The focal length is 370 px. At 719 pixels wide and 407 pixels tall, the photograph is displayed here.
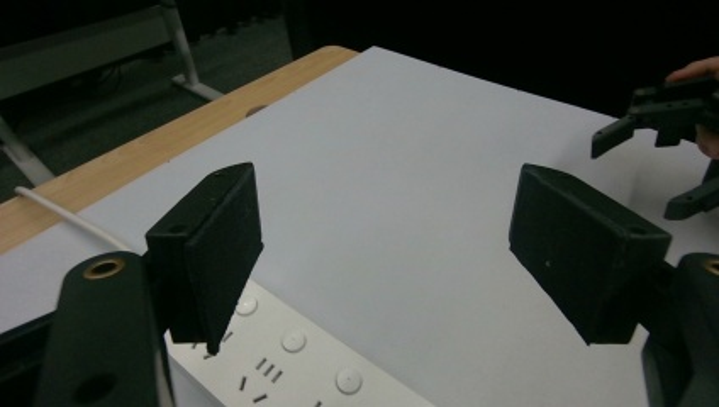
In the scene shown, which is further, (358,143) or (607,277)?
(358,143)

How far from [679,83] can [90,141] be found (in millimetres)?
1938

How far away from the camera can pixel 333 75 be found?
560 mm

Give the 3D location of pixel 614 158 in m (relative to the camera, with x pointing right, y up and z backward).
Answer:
(0.295, 0.052, -0.423)

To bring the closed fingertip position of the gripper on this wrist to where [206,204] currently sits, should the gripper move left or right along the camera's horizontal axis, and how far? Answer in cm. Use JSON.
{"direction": "left", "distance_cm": 4.5}

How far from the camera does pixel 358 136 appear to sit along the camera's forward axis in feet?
1.469

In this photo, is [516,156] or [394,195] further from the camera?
[516,156]

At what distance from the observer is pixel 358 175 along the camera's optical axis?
395 mm

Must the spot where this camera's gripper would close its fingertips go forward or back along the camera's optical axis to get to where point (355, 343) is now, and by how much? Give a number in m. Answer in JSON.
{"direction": "forward", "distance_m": 0.153}

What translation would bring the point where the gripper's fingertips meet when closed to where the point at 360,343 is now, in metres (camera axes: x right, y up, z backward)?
(-0.009, -0.099, -0.153)

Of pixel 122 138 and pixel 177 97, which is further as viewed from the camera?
pixel 177 97

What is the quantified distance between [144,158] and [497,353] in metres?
0.423

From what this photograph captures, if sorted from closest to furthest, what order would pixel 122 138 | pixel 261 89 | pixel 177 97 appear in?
pixel 261 89 → pixel 122 138 → pixel 177 97

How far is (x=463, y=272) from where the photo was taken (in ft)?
1.016

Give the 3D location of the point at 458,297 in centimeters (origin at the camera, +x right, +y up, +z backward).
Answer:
(7.9, -7.5, -29.3)

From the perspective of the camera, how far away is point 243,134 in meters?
0.444

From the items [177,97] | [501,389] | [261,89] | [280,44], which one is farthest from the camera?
[280,44]

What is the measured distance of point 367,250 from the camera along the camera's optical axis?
0.325 m

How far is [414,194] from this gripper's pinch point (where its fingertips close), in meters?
0.269

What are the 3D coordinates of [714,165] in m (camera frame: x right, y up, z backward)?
(0.285, 0.031, -0.294)

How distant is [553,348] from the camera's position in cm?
26.4

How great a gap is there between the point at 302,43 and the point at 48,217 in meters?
0.968

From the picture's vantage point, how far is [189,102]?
1.834 meters

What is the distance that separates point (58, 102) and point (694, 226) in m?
2.414

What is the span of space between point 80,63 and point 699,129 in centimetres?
181.8

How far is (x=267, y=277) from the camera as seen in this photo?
30.4 centimetres

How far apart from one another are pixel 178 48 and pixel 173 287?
1999mm
